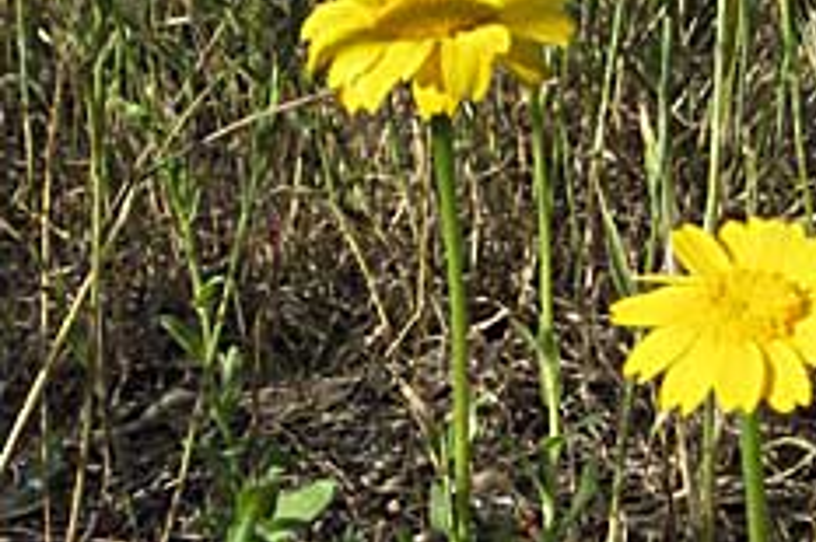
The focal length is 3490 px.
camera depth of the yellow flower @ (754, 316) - 68.0 centimeters
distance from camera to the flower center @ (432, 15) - 73.7 centimeters
